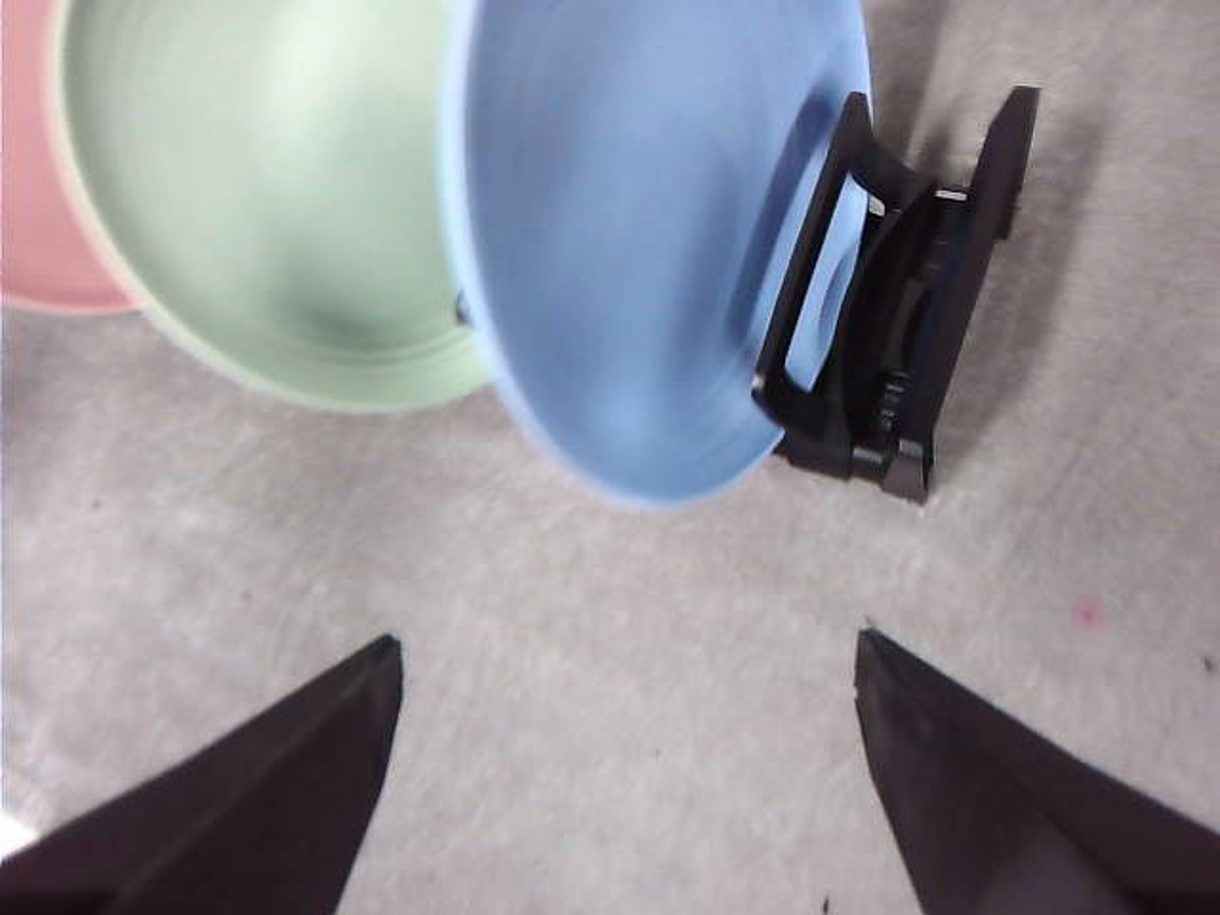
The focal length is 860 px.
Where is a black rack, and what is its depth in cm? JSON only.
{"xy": [866, 418], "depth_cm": 31.0}
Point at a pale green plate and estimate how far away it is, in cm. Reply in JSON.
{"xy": [248, 143], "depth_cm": 31.4}
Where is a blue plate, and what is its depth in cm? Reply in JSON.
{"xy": [633, 143], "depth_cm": 23.8}
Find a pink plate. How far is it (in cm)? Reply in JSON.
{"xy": [52, 271], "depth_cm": 39.4}
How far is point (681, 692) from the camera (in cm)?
33.2
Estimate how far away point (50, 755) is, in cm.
42.0
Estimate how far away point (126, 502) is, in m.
0.437
